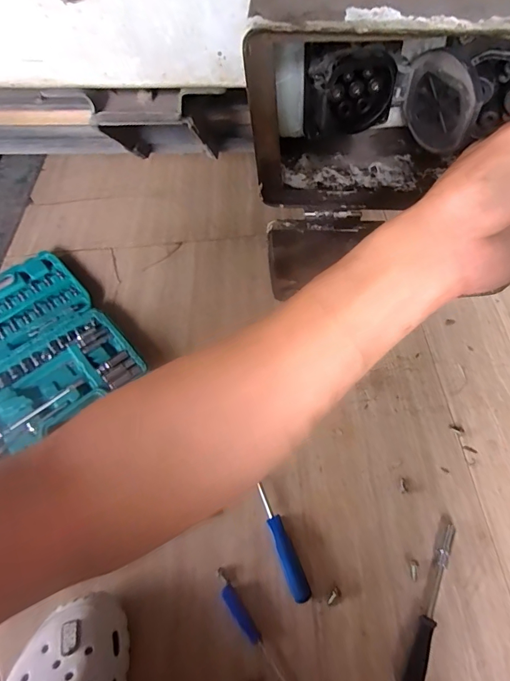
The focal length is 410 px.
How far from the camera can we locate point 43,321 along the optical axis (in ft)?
2.538

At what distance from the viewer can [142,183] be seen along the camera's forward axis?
0.995m

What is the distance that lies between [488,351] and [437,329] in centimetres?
9.1

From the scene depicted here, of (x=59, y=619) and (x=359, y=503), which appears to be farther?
(x=359, y=503)

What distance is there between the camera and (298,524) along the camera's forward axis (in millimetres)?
582

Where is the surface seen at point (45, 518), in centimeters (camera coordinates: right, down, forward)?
(-9.4, 8.0, 21.6)

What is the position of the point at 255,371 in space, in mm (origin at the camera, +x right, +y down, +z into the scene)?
(2, 14, 219)

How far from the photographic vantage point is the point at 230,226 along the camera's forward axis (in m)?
0.869

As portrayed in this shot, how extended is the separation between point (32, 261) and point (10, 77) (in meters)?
0.462

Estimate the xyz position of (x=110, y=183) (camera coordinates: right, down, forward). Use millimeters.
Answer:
(-324, -372, 995)

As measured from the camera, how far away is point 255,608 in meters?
0.536

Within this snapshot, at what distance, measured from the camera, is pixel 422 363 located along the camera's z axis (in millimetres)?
668

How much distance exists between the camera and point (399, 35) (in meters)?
0.199

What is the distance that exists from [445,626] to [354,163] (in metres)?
0.523

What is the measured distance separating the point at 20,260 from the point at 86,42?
1.839ft

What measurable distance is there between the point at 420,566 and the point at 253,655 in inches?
8.67

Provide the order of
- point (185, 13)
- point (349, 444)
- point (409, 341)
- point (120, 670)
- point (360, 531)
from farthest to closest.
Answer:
1. point (409, 341)
2. point (349, 444)
3. point (360, 531)
4. point (120, 670)
5. point (185, 13)

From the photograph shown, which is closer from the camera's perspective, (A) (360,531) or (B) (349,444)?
(A) (360,531)

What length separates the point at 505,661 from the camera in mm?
468

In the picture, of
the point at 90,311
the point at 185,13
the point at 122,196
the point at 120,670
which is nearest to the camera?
the point at 185,13

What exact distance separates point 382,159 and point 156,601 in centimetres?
55.6

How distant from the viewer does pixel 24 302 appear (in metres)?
0.803
